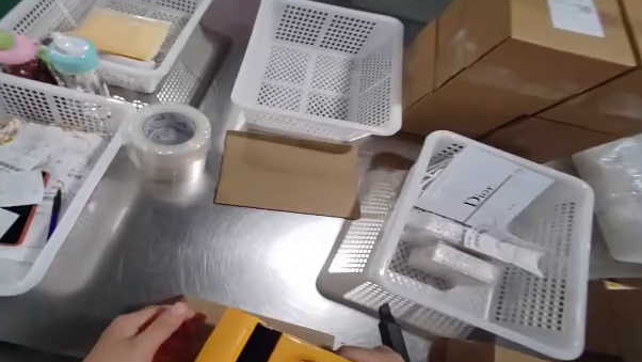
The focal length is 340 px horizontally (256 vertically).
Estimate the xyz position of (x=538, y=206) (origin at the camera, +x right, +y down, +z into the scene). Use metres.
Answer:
(0.386, 0.065, 0.757)

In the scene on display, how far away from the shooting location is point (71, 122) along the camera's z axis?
524mm

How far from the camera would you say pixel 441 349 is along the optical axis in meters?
0.604

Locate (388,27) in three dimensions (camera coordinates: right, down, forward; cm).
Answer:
(12.8, -42.2, 78.9)

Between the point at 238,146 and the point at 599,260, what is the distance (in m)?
0.799

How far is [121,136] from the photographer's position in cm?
46.3

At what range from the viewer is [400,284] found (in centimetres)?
63.6

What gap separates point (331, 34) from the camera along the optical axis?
2.665 ft

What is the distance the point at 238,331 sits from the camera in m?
0.258

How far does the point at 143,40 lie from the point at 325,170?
59.8 cm

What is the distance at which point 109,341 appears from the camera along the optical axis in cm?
22.9

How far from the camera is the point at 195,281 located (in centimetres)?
51.5

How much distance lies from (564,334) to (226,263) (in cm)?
50.6

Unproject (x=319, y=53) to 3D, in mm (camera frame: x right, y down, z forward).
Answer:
(-10, -387, 824)

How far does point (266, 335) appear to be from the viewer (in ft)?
0.950

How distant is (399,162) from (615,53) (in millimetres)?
349

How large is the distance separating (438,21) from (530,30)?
259 mm

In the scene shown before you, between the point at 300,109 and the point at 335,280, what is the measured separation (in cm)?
45.8
